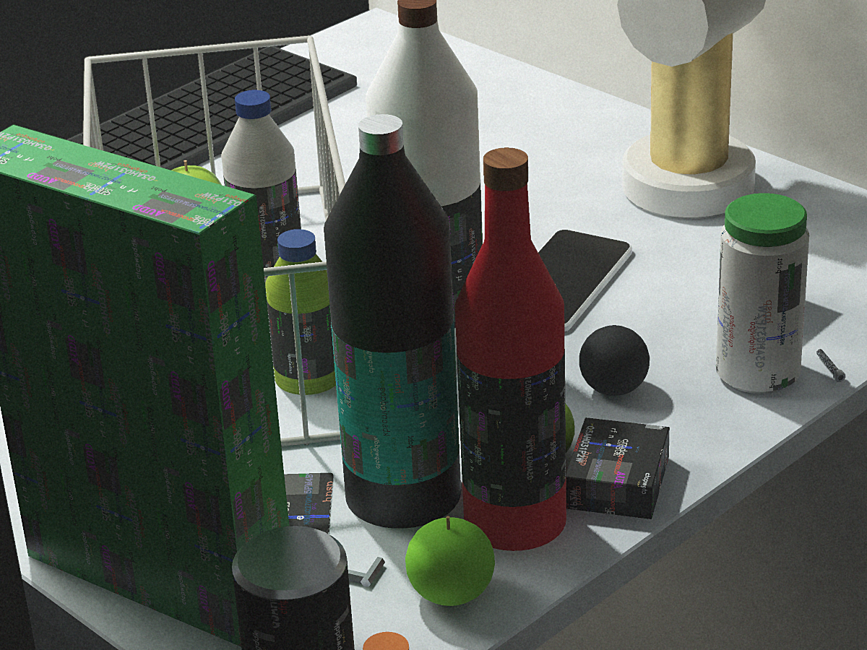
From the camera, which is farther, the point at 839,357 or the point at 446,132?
the point at 839,357

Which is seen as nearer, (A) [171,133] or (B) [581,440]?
(B) [581,440]

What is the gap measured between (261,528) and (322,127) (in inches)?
21.51

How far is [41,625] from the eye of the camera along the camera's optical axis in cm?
289.1

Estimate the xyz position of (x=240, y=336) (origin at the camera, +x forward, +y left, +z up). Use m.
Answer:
(1.290, 0.122, -0.008)

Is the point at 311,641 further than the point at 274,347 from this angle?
No

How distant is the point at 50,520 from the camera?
1.459 m

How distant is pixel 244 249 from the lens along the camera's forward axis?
1269 mm

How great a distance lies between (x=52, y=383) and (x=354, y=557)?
0.850ft

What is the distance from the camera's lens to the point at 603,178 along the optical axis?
1.958m

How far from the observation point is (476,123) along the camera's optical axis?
5.241ft

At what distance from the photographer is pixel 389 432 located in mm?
1462

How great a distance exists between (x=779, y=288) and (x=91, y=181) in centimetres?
56.8

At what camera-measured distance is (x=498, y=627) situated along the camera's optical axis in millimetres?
1409

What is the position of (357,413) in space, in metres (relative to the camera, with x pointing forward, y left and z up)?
(1.464, 0.054, -0.064)

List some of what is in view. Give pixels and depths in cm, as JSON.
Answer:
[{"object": "bottle", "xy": [393, 336], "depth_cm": 141.9}]

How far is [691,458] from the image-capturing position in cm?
156.7

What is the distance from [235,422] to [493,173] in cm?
23.5
